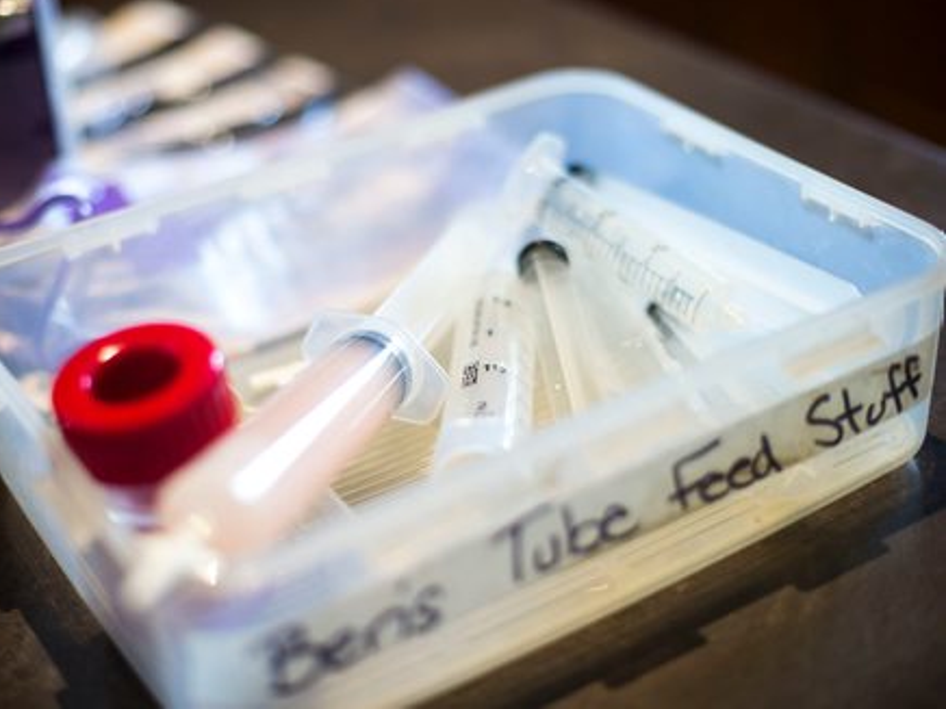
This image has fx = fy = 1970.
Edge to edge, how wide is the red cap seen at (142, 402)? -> 4.7 cm.
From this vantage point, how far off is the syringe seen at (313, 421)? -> 55.6 cm.
